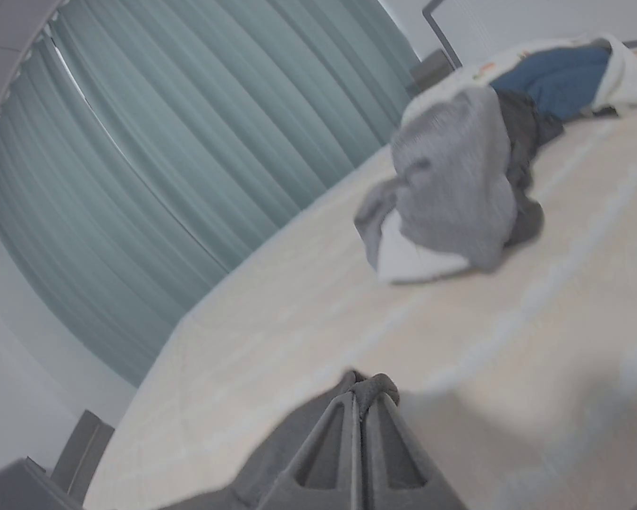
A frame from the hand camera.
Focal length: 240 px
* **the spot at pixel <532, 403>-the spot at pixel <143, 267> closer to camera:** spot at pixel <532, 403>
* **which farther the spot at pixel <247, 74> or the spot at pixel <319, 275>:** spot at pixel <247, 74>
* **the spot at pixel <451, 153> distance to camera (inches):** 6.4
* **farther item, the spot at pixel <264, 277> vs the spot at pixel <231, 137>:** spot at pixel <231, 137>
